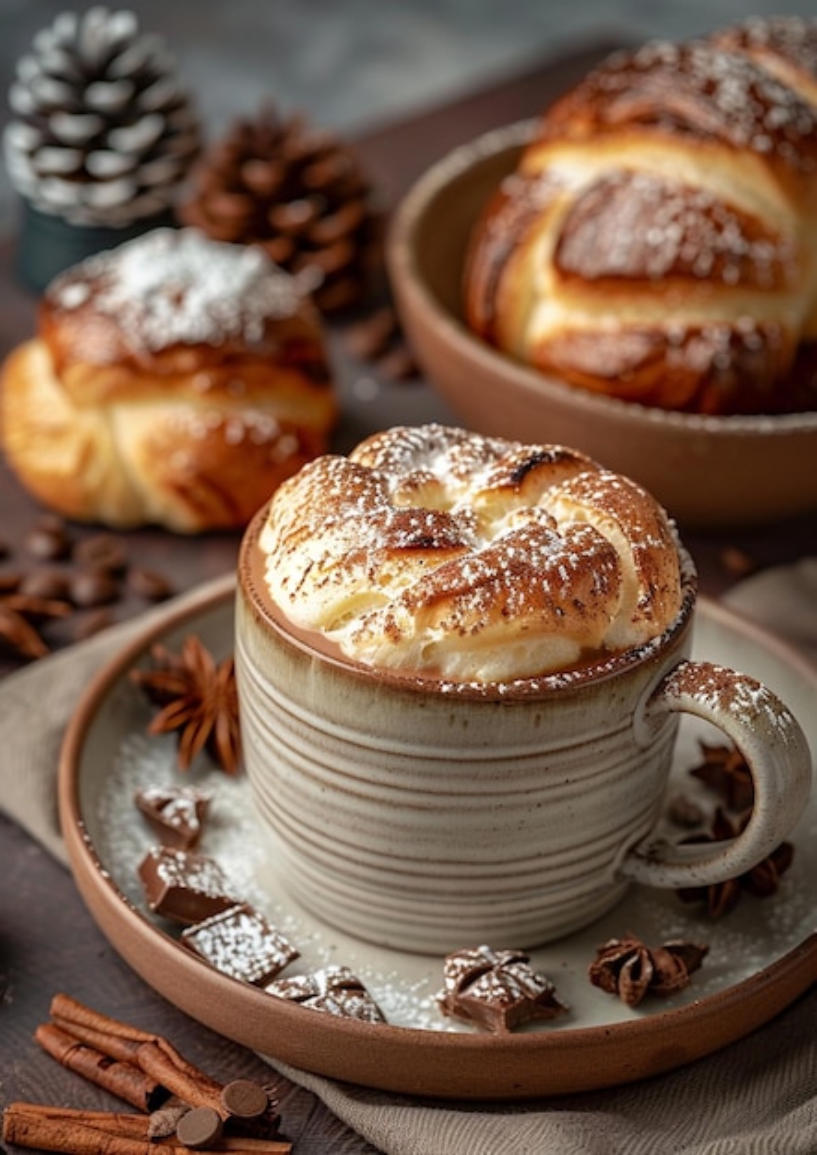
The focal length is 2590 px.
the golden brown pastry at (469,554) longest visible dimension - 7.4 centimeters
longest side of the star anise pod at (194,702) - 3.1 centimeters
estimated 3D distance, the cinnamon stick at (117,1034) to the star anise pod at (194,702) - 8.2 centimeters
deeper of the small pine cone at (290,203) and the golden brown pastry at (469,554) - the small pine cone
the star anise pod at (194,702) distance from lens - 52.8 centimeters
